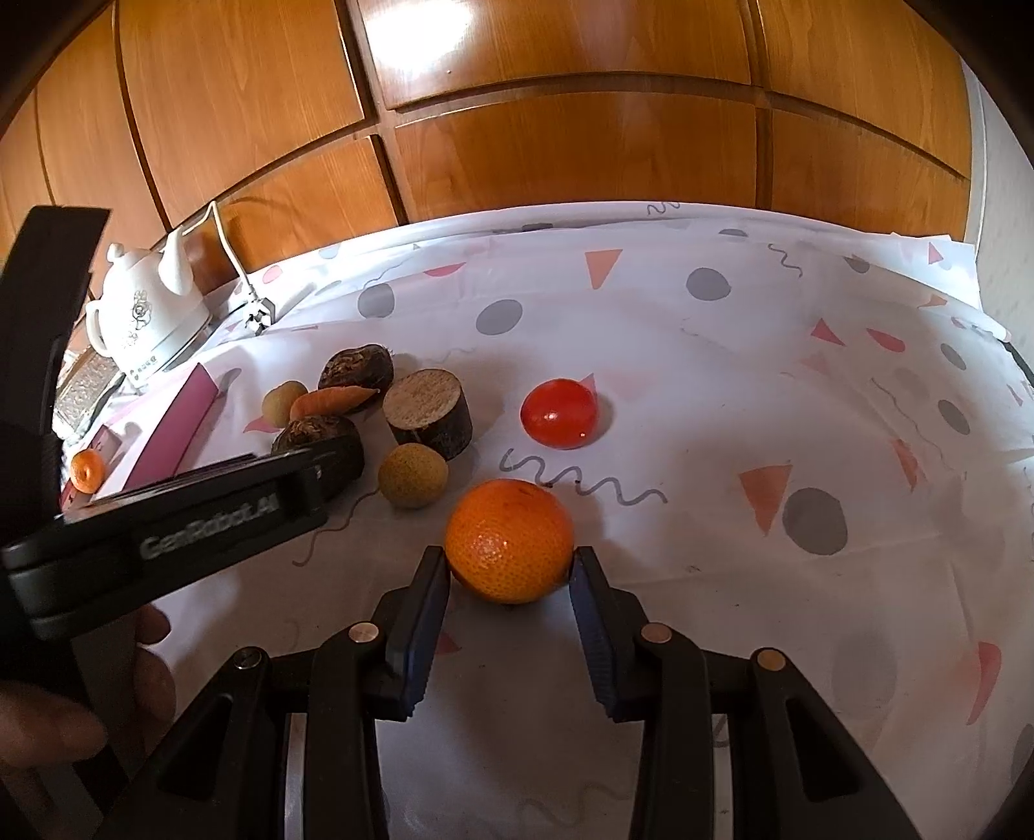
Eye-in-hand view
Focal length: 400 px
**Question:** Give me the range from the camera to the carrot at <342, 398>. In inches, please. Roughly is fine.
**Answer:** 7

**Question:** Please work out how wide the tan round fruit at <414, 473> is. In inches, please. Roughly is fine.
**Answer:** 1

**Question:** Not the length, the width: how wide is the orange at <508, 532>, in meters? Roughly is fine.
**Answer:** 0.04

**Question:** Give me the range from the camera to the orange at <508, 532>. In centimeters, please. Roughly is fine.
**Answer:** 10

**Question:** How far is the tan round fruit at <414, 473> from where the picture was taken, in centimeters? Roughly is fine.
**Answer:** 14

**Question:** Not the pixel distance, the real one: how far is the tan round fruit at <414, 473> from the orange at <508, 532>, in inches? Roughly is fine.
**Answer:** 2

